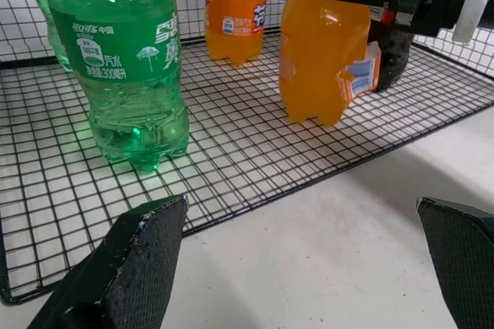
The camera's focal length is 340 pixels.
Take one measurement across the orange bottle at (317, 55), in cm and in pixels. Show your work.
True span ≈ 6.0 cm
Edge pixels: (280, 54), (364, 57)
Apparent span = √((364 − 280)² + (57 − 54)²) = 84 px
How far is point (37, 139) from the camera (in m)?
0.245
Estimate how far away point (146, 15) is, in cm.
16.9
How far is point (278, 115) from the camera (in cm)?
29.5
